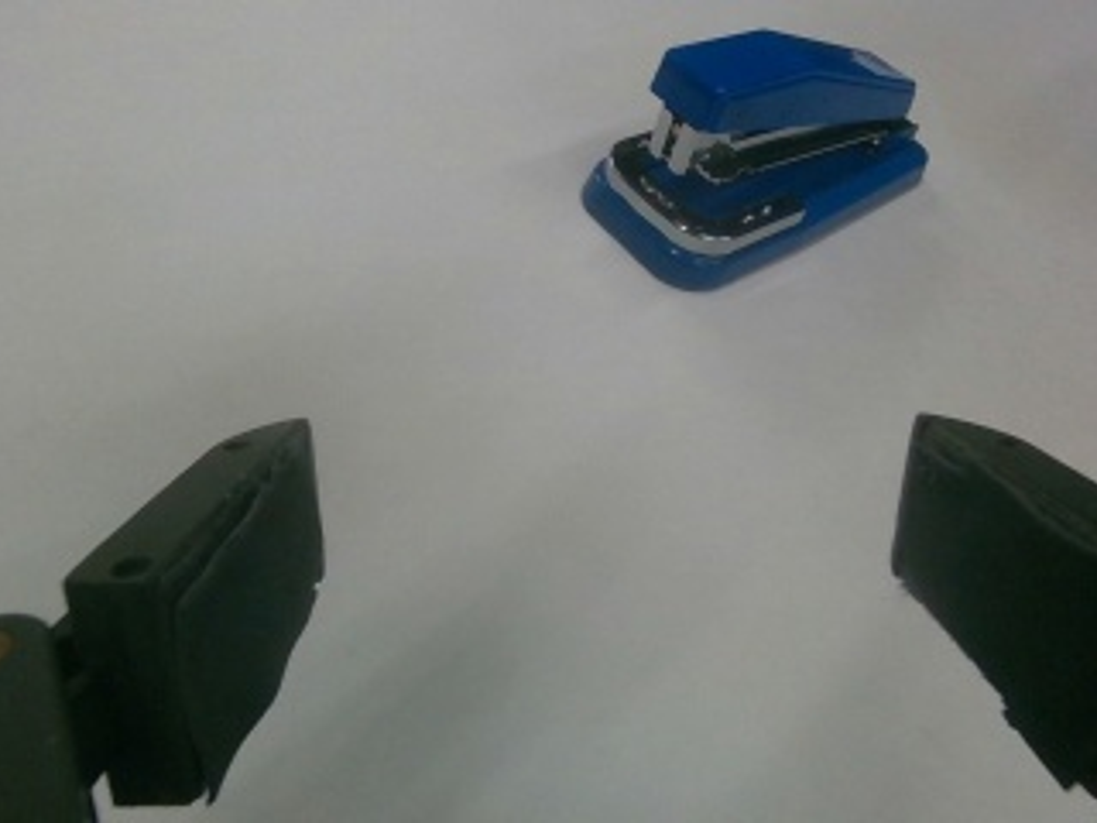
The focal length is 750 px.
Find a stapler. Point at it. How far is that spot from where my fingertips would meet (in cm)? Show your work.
Where the fingertips would meet: pixel (598, 461), depth ≈ 11.4 cm
Stapler: pixel (779, 149), depth ≈ 23.1 cm
Forward = object depth - fingertip depth = 23.1 - 11.4 = 11.7 cm
Right of the fingertips ≈ 6.7 cm
Down from the fingertips ≈ -8.9 cm
Straight-line distance = sqrt(forward^2 + right^2 + down^2) = sqrt(11.7^2 + 6.7^2 + (-8.9)^2) = 16.2 cm
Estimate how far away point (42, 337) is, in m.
0.179
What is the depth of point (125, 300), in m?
0.190
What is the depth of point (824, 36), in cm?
34.5
